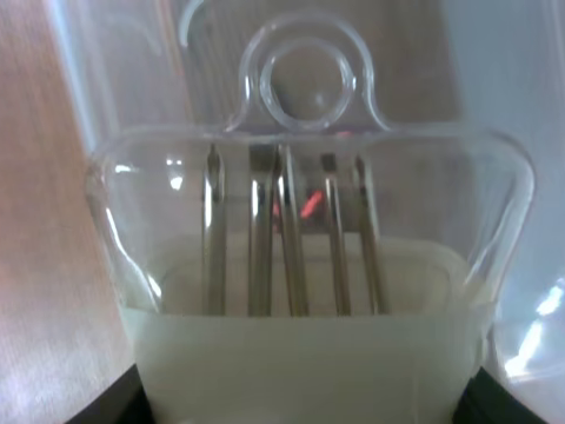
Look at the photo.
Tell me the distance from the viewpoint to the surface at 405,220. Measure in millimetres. about 239 millimetres
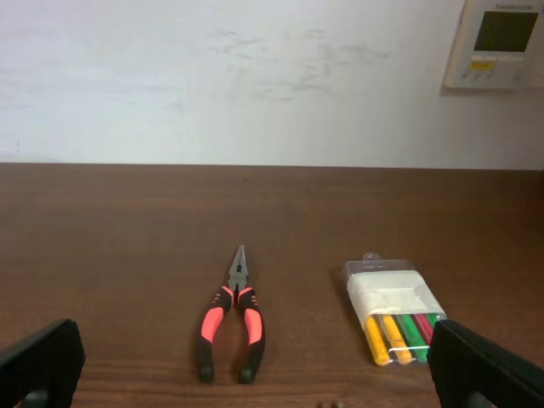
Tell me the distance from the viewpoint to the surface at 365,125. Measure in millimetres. about 621 millimetres
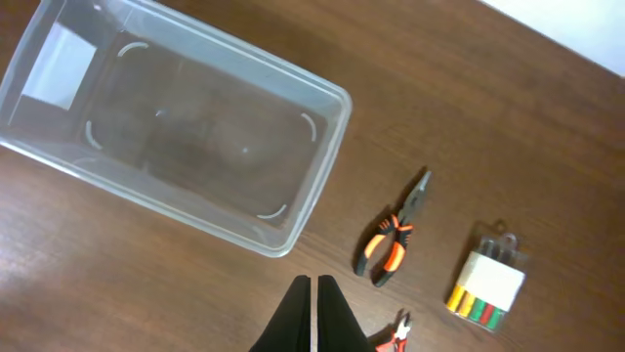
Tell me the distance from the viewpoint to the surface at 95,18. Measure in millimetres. about 370 millimetres
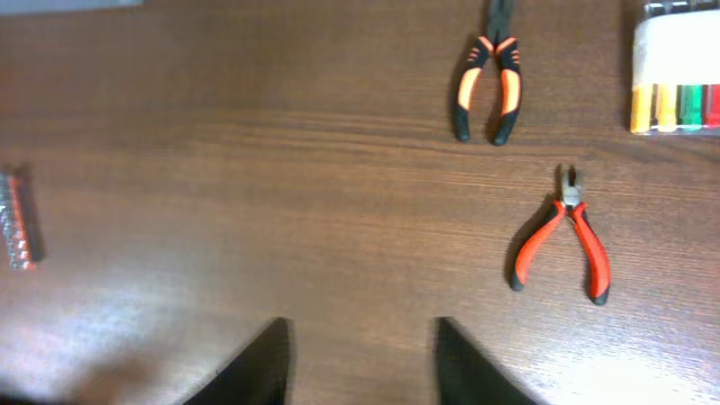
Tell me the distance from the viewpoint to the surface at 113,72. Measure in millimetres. about 423 millimetres
